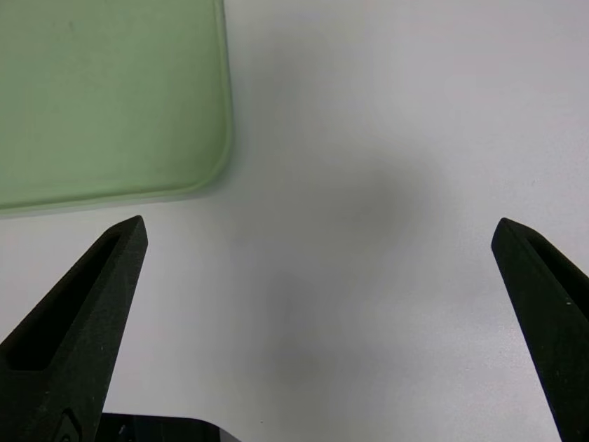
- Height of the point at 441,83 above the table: 0.0 cm
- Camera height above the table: 25.5 cm
